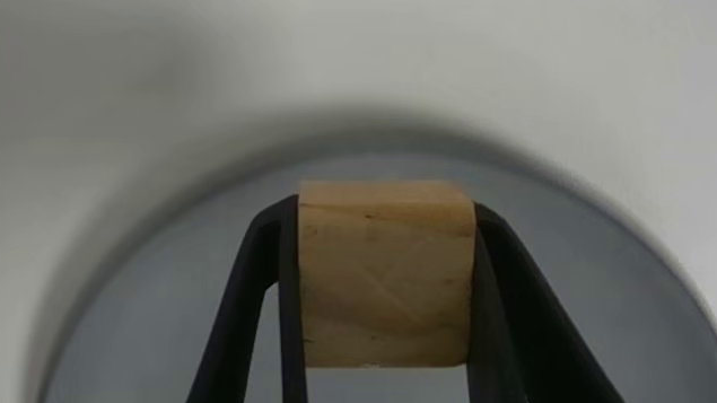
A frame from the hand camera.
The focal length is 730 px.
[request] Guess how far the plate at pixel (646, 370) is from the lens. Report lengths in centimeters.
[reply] 23.5 cm.
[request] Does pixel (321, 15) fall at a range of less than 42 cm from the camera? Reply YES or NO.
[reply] YES.
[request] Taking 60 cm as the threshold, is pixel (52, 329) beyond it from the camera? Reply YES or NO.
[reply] NO.
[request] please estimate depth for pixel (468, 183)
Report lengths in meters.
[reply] 0.230 m.
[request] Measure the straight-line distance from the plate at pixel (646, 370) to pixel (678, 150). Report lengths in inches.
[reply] 2.8 in.
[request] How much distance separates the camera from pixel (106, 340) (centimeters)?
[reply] 22.4 cm.
